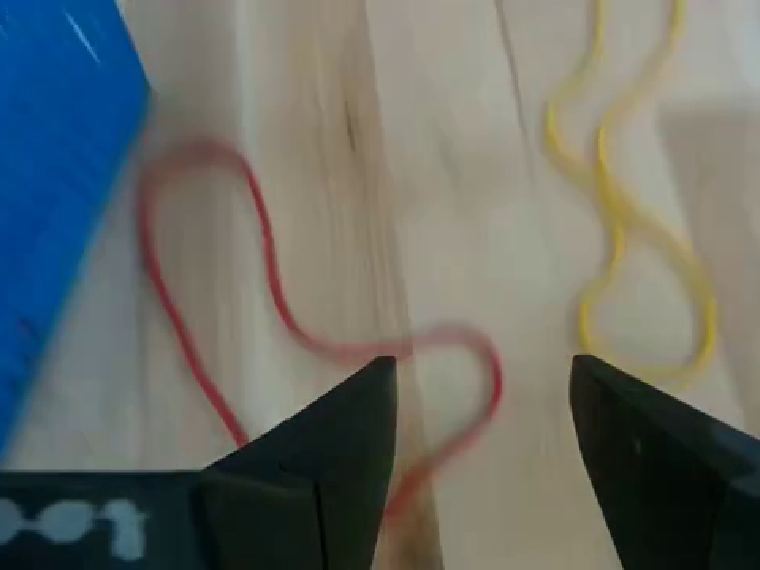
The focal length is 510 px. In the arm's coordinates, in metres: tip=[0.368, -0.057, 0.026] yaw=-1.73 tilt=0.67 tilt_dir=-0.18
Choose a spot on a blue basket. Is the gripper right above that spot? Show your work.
Blue basket: at (38, 81)
Going straight down, the gripper lands at: (477, 397)
Offset right in the picture ≈ -0.102 m
Offset up in the picture ≈ 0.065 m
Picture right, in the arm's axes = (cos(yaw), sin(yaw)) = (cos(-1.73), sin(-1.73)) = (-0.159, -0.987)
Picture up, in the arm's axes = (-sin(yaw), cos(yaw)) = (0.987, -0.159)
Move = offset right × picture right + offset up × picture up = -0.102 × (-0.159, -0.987) + 0.065 × (0.987, -0.159) = (0.080, 0.090) m
Goal = tip + move = (0.368, -0.057) + (0.080, 0.090) = (0.448, 0.033) m
Length of the move = √(0.080² + 0.090²) = 0.120 m
Lined up (within 0.02 m)? 0.120 ≥ 0.02, so no
